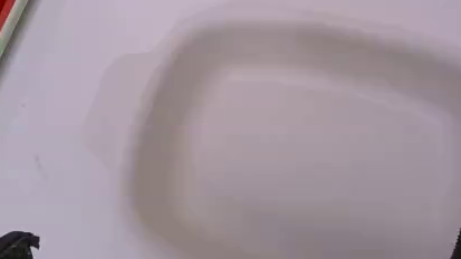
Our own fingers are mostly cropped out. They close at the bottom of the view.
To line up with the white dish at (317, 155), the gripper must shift right.
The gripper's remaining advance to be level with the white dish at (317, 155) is 13.7 cm.
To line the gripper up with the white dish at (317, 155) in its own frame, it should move 4.0 cm right and 6.6 cm down.
